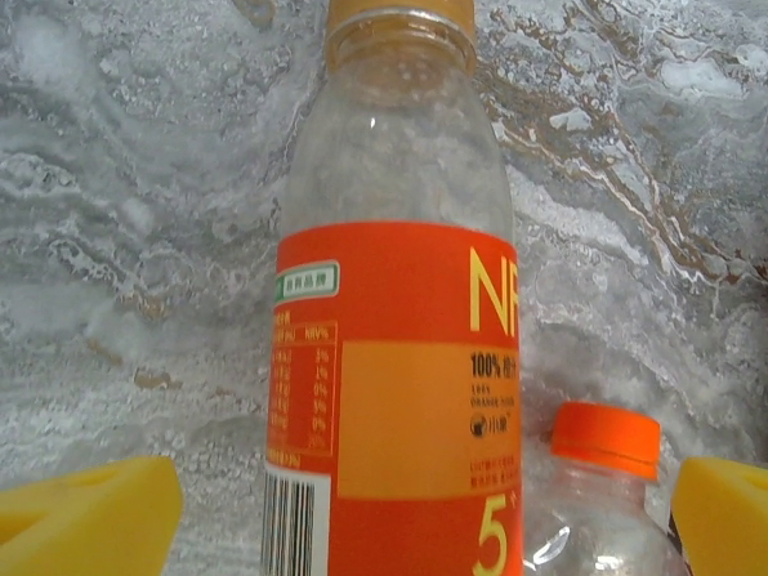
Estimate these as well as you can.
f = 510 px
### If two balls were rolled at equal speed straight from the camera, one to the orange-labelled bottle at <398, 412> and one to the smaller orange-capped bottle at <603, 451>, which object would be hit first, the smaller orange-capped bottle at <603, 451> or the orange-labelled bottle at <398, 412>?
the orange-labelled bottle

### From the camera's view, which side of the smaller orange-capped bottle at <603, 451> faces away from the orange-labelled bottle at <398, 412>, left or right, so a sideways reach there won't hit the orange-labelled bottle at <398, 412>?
right

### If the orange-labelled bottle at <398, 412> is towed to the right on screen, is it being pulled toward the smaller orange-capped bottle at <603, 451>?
yes

